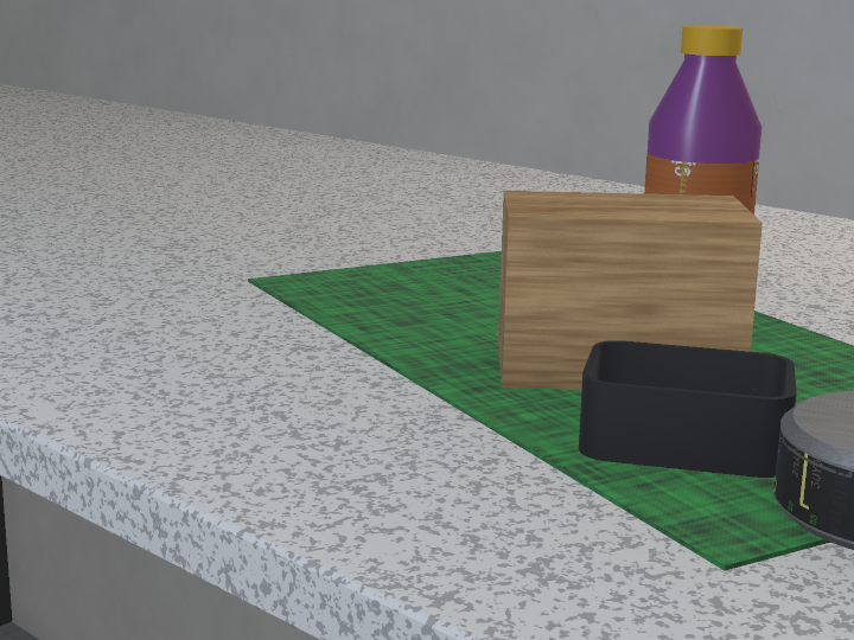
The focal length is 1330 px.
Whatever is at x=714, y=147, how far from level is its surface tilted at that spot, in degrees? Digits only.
90
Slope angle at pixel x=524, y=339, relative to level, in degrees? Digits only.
90
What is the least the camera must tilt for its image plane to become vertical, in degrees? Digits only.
16
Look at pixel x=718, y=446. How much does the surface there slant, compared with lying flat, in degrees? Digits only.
90
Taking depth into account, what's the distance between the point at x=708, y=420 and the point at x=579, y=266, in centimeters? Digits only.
11
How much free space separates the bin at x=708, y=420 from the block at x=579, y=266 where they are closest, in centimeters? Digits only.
3
